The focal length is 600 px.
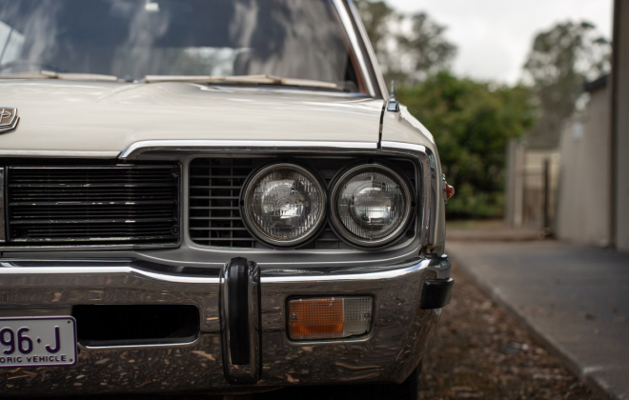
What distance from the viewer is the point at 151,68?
2570mm

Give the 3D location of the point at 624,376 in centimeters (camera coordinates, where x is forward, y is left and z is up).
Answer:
(287, -148, -84)

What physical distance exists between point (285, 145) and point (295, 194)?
15cm

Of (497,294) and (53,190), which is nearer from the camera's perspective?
(53,190)

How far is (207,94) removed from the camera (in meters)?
1.89

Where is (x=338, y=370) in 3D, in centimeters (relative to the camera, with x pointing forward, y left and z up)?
(158, -6, -45)

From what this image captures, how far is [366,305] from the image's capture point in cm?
156

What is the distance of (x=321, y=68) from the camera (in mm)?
2598

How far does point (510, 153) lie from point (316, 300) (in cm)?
1392

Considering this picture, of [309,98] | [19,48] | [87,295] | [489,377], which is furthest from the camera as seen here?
[489,377]

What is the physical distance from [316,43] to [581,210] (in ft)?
26.5

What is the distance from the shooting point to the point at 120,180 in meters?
1.60

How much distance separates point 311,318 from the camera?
5.04 feet

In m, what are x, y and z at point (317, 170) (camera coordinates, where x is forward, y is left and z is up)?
(1.65, -0.01, 0.08)

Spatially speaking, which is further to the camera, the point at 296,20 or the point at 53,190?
the point at 296,20

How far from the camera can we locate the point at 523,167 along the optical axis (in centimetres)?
1414

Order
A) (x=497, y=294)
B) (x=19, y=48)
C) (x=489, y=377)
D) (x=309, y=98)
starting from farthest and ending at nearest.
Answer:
(x=497, y=294), (x=489, y=377), (x=19, y=48), (x=309, y=98)

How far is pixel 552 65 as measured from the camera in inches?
2073

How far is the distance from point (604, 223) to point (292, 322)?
26.6ft

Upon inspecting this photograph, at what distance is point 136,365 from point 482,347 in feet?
9.32

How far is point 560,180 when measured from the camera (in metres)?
10.8

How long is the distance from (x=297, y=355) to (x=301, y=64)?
4.77ft

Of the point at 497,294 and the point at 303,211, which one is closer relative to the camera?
the point at 303,211
